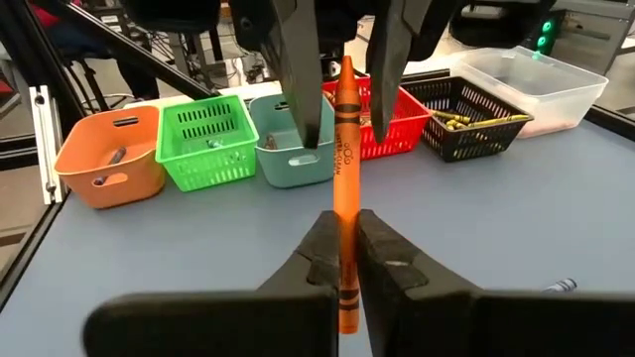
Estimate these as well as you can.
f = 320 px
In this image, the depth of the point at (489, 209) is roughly 33.1 centimetres.
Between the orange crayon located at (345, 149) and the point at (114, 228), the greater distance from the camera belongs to the point at (114, 228).
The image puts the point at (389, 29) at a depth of 10.3 centimetres.
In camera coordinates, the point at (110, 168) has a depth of 33.0 centimetres.
